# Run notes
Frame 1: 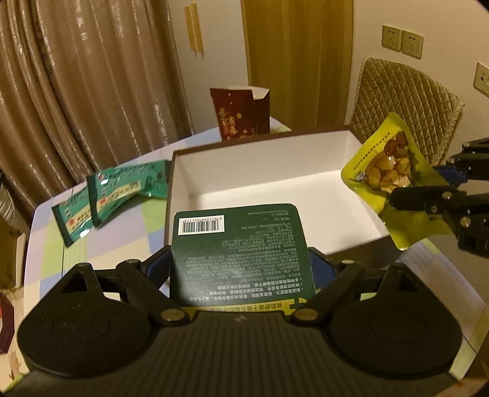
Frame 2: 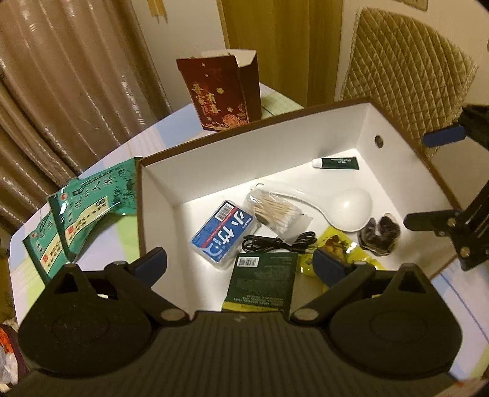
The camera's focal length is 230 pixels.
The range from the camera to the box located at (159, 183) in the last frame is 12.0 inches.
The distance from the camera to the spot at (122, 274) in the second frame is 3.1 inches.
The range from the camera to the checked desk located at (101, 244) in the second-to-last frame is 15.3 inches.
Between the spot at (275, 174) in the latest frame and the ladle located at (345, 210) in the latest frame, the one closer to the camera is the ladle located at (345, 210) in the latest frame.
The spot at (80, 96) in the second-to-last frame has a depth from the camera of 34.6 inches.
